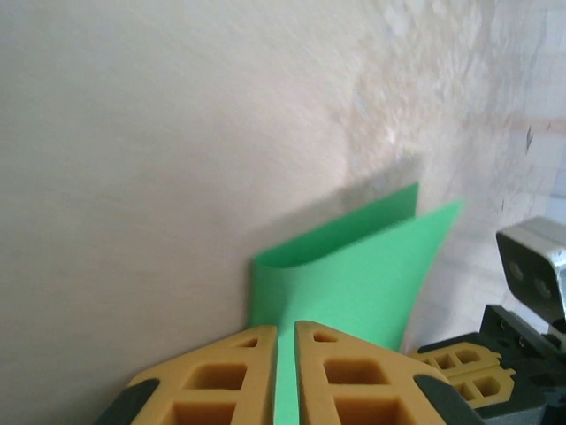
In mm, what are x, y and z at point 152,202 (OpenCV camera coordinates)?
(-23, -1, 62)

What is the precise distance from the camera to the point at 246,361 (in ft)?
0.230

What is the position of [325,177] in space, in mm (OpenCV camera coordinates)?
(13, -9, 98)

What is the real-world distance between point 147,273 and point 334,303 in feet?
0.222

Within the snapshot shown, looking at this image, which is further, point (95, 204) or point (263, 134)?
point (263, 134)

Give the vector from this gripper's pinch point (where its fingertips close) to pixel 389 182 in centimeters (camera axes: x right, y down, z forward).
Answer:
(4.0, -4.4, 3.4)

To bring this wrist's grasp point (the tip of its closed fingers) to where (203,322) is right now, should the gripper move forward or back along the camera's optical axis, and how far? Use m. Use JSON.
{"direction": "back", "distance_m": 0.017}

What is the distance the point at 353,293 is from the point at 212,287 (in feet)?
0.203

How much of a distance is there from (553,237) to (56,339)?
19.0 cm

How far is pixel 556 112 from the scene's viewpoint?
0.403m

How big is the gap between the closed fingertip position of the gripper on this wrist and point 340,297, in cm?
3.0

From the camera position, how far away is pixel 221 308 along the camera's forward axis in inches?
3.15

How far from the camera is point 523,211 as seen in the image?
15.24 inches

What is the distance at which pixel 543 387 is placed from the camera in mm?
150

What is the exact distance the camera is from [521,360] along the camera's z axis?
0.551ft

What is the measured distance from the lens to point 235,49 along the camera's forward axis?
6.7 cm

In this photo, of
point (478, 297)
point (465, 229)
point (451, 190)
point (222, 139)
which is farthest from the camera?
point (478, 297)

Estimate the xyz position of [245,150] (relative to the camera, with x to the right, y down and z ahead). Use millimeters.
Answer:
(-7, -13, 75)

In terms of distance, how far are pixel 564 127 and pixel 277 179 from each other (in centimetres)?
58.4

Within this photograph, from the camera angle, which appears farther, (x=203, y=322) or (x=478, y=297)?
(x=478, y=297)

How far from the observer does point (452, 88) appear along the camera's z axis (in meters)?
0.151

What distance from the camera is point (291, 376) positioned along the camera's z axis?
10.7cm

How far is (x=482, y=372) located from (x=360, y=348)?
131mm

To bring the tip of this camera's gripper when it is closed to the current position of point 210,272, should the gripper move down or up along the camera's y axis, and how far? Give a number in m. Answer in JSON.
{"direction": "up", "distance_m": 0.021}

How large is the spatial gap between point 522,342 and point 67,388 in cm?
21.0

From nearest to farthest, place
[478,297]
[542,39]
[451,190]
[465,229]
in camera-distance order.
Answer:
[451,190]
[465,229]
[542,39]
[478,297]
